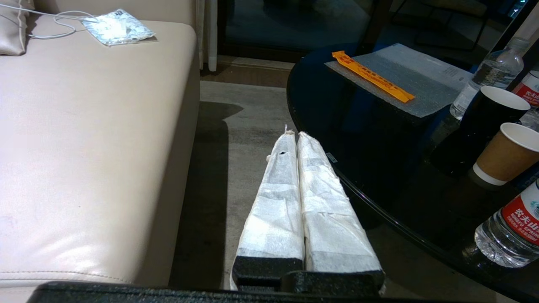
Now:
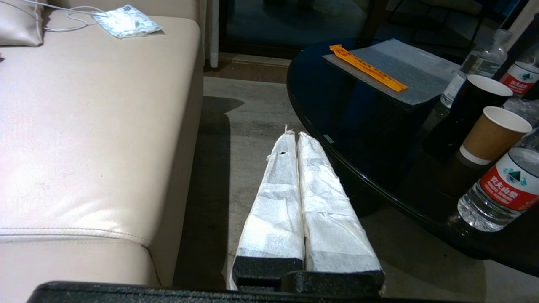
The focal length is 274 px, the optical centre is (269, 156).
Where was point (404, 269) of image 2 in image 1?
[409, 287]
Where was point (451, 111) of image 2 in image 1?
[461, 124]
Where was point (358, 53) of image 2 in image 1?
[362, 60]
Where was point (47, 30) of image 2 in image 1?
[31, 37]
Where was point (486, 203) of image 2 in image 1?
[507, 235]
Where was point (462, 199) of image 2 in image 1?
[480, 228]
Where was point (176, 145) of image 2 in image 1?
[165, 166]
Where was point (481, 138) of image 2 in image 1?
[498, 158]
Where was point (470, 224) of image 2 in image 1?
[490, 258]
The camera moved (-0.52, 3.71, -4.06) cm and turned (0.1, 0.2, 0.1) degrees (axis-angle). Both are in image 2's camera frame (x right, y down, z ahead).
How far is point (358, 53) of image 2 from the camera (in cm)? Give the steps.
Same point in image 1: (362, 60)
Lens distortion: small
Without the rotation = (362, 60) rotated by (-0.1, -0.2, -0.1) degrees = (361, 60)
Disparity in y = 60 - 53 = 7 px, too small to triangulate
Depth ≈ 88.3 cm
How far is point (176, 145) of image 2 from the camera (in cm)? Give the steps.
Same point in image 1: (165, 166)
Lens distortion: small
Without the rotation = (165, 166) rotated by (-0.1, -0.2, -0.1) degrees = (164, 167)
Disparity in y = 167 - 145 = 22 px
Pixels from centre = 167 - 156 = 11 px
Depth = (focal length × move down - pixels from centre × move ahead) / disparity = (274 × 3.71 - 11 × (-4.06)) / 22 = (1016.54 - (-44.66)) / 22 = 1061.2 / 22 = 48.2 cm
